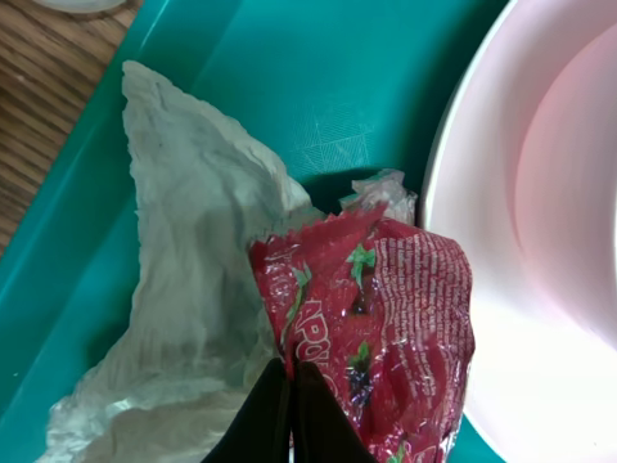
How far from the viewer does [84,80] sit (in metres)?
0.11

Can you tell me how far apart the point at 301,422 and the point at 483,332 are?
87mm

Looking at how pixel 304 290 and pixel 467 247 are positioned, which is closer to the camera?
pixel 304 290

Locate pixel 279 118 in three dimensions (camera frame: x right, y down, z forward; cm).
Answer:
(-0.8, -3.2, 11.8)

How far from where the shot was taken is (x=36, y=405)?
0.381 feet

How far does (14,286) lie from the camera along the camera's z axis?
0.10 meters

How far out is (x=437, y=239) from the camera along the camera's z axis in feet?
0.33

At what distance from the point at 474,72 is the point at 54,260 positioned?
0.12 m

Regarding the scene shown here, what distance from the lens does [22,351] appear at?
0.11m

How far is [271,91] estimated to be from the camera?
0.12m

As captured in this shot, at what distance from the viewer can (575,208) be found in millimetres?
92

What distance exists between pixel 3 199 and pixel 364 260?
9.6 centimetres

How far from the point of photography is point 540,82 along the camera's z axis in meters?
0.12

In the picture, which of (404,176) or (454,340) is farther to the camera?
(404,176)

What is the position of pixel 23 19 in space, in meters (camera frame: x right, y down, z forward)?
(-0.072, -0.053, 0.102)
